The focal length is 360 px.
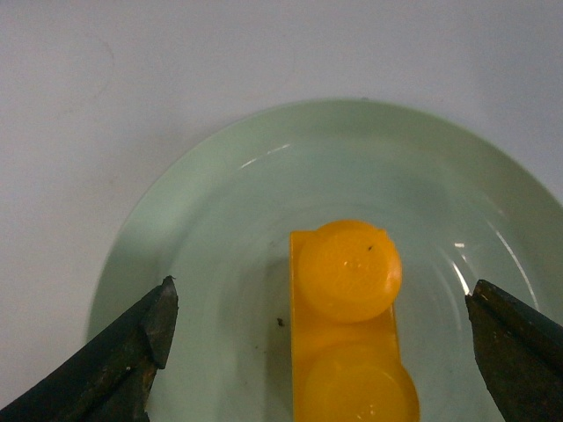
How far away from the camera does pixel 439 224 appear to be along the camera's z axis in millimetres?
149

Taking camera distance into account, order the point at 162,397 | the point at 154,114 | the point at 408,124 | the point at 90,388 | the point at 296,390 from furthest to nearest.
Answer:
the point at 154,114 → the point at 408,124 → the point at 162,397 → the point at 296,390 → the point at 90,388

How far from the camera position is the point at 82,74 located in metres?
0.187

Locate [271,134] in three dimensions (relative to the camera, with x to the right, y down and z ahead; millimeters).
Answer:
(-7, -38, 155)

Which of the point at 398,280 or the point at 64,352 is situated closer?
the point at 398,280

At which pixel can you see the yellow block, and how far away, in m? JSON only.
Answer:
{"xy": [347, 326], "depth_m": 0.093}

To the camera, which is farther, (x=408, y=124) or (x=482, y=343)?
(x=408, y=124)

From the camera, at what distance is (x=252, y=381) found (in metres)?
0.132

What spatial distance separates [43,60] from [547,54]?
10.56 inches

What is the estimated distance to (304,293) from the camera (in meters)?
0.090

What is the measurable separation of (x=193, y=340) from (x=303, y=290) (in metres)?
0.066

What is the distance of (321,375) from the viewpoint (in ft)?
0.292

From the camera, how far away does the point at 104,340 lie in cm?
7.6

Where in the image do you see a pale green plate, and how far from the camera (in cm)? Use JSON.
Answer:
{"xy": [221, 201], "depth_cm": 15.2}

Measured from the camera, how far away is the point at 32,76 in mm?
187

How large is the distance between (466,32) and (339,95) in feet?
0.275

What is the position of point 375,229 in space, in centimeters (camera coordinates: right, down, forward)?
(2.3, 0.2, 9.3)

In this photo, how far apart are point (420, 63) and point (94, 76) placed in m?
0.171

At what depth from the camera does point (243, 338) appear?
13.7 centimetres
